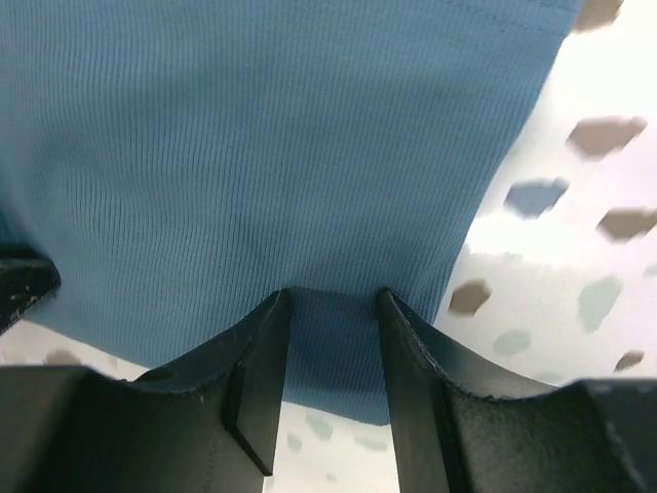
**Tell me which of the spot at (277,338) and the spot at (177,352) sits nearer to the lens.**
The spot at (277,338).

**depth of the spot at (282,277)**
14.7 cm.

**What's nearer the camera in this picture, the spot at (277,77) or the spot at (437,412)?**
The spot at (437,412).

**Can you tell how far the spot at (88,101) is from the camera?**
13.2 cm.

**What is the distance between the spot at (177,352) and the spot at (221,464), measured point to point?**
10.8 cm.

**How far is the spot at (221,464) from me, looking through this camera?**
6.8 cm.

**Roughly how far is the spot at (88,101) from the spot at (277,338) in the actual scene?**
10.0 cm.

